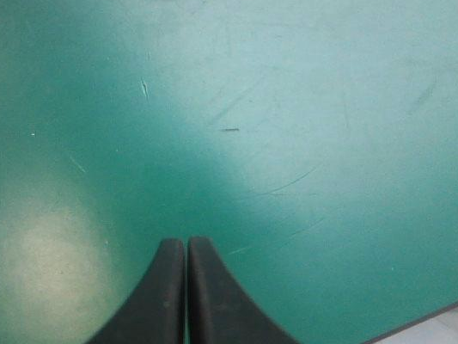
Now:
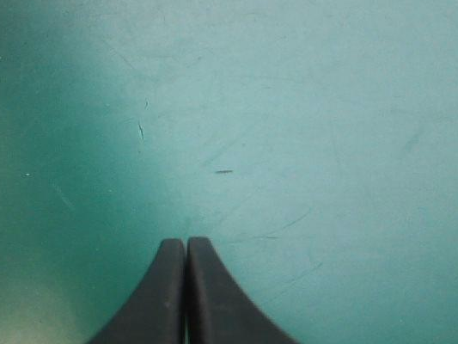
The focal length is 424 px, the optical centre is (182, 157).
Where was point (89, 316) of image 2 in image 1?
[106, 268]
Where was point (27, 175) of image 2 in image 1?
[32, 134]
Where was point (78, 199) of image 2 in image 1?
[85, 159]
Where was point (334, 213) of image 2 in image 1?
[339, 170]
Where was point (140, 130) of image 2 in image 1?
[143, 86]
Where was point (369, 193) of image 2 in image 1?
[375, 149]
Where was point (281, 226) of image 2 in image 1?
[286, 184]
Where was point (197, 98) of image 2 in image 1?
[202, 49]
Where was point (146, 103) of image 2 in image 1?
[148, 56]
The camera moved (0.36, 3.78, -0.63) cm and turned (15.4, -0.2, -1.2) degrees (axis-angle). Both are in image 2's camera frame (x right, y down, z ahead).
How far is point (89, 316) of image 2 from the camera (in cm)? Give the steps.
Match in image 1: (106, 268)
Lens distortion: small
Without the rotation = (106, 268) rotated by (-15.4, 0.2, 1.2) degrees = (95, 400)
Parallax in y = 400 - 316 = 84 px
Pixels from centre = 400 - 157 = 243 px
Depth = (focal length * move down - pixels from centre * move ahead) / parallax = (424 * 3.78 - 243 * (-0.63)) / 84 = (1602.72 - (-153.09)) / 84 = 1755.81 / 84 = 20.9 cm
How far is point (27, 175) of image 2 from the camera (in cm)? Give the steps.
Match in image 1: (32, 134)
Lens distortion: small
Without the rotation = (32, 134) rotated by (-15.4, 0.2, 1.2) degrees = (30, 246)
Parallax in y = 246 - 175 = 71 px
Pixels from centre = 246 - 157 = 89 px
Depth = (focal length * move down - pixels from centre * move ahead) / parallax = (424 * 3.78 - 89 * (-0.63)) / 71 = (1602.72 - (-56.07)) / 71 = 1658.79 / 71 = 23.4 cm
